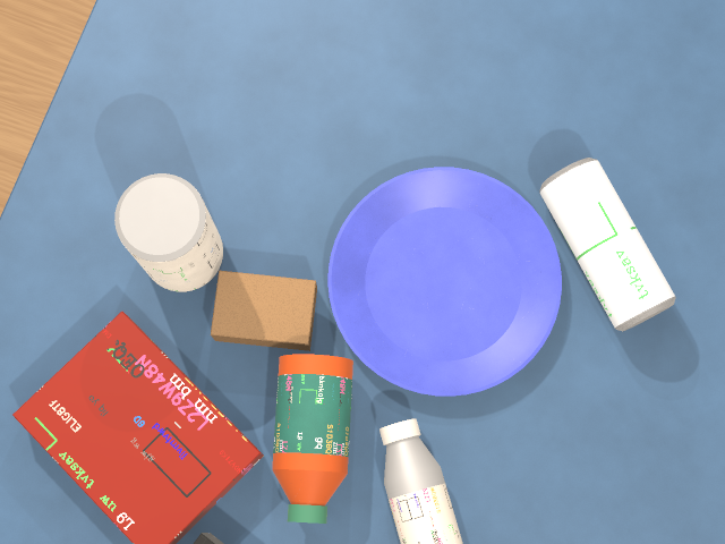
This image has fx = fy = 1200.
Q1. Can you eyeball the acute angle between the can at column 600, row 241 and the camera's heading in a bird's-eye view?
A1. 28°

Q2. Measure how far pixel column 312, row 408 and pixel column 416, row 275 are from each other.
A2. 15.0cm

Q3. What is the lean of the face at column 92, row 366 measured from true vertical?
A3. 90°

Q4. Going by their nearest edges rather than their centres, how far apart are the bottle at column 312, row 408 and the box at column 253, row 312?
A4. 1.0cm

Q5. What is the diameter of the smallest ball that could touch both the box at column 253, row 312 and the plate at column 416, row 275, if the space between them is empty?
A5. 0.9cm

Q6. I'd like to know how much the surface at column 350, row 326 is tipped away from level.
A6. 30°

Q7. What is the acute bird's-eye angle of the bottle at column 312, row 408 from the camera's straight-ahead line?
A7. 2°

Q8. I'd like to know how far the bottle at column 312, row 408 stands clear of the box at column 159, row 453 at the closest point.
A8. 0.9cm

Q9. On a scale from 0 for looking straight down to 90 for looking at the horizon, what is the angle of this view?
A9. 12°

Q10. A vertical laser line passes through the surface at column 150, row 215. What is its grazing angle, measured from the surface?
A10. 90°

